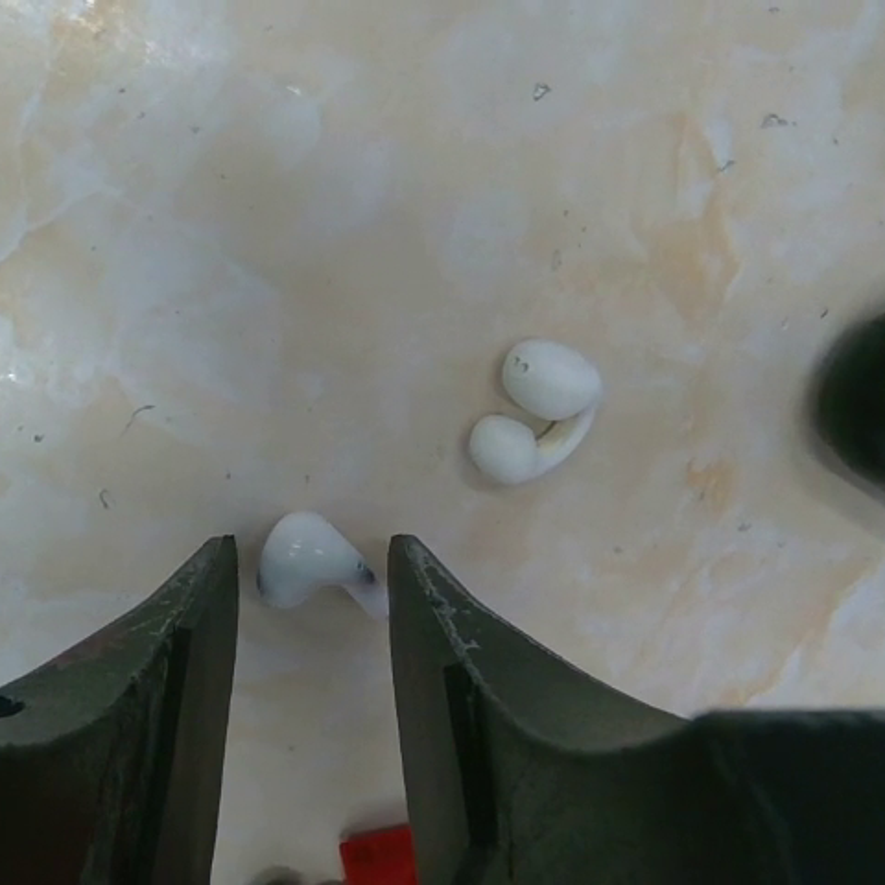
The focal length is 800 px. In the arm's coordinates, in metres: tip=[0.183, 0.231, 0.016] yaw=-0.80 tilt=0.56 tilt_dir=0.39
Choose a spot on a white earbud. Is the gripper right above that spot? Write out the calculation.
White earbud: at (308, 561)
Spot straight below the gripper: (309, 549)
Error right in the picture: about -0.001 m
Error up in the picture: about -0.002 m
Picture right, in the arm's axes = (cos(yaw), sin(yaw)) = (cos(-0.80), sin(-0.80)) = (0.697, -0.717)
Picture up, in the arm's axes = (-sin(yaw), cos(yaw)) = (0.717, 0.697)
Move = error right * picture right + error up * picture up = -0.001 * (0.697, -0.717) + (-0.002) * (0.717, 0.697) = (-0.002, -0.001) m
Target = tip + move = (0.183, 0.231) + (-0.002, -0.001) = (0.181, 0.230) m
Length of the move = sqrt((-0.002)^2 + (-0.001)^2) = 0.002 m
Lined up (within 0.02 m)? 0.002 < 0.02, so yes
